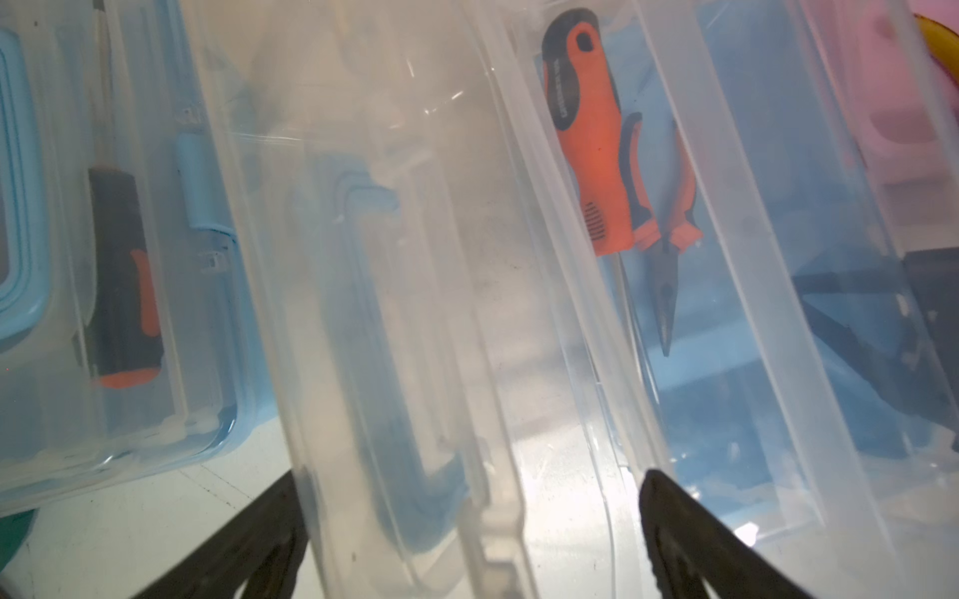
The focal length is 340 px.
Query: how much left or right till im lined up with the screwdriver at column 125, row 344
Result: Left 15.6 centimetres
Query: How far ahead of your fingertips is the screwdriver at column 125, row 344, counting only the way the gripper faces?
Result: About 6.1 centimetres
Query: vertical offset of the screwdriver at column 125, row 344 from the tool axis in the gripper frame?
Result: Up 0.4 centimetres
